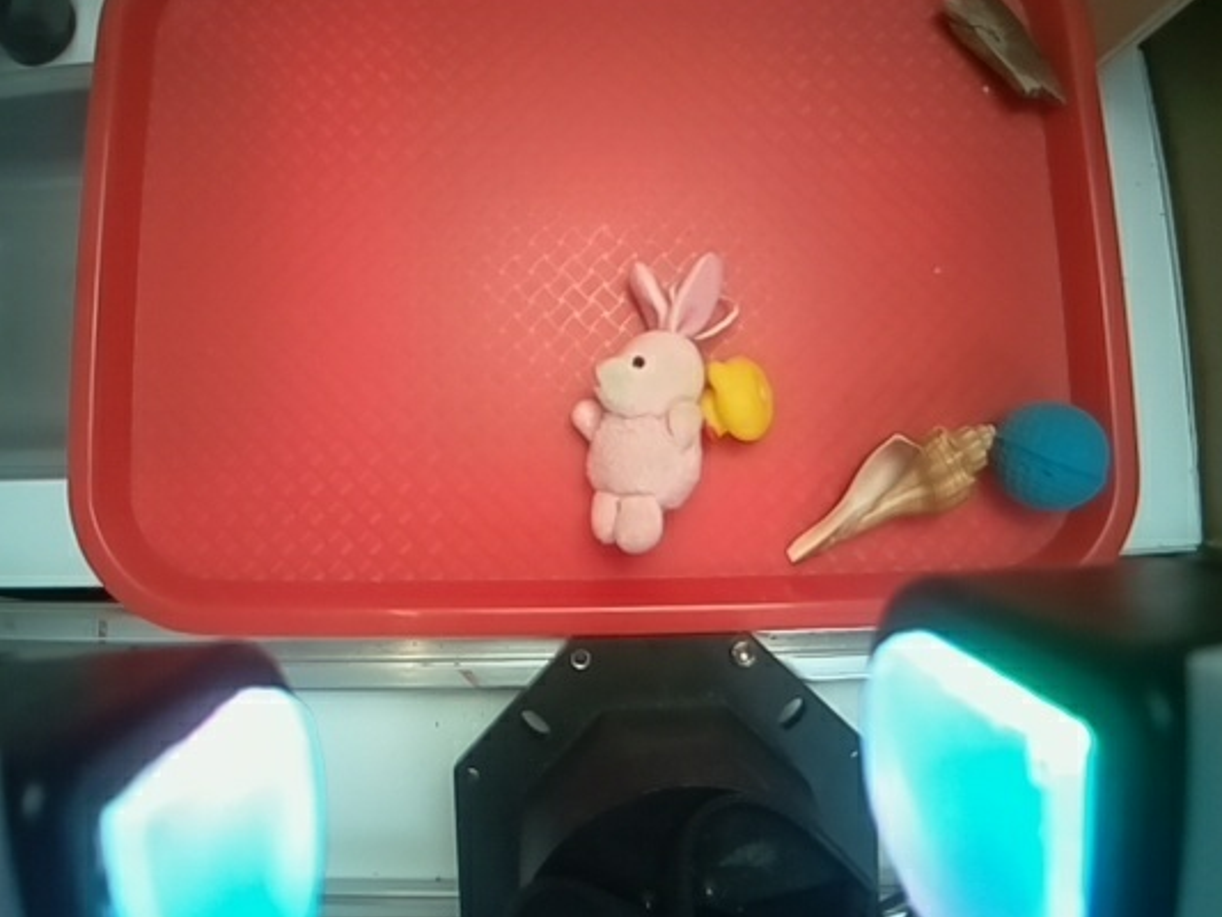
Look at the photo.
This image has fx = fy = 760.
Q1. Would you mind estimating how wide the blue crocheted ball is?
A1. 45mm

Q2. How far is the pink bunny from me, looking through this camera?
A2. 301mm

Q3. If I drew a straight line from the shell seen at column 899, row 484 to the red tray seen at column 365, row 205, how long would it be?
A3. 254mm

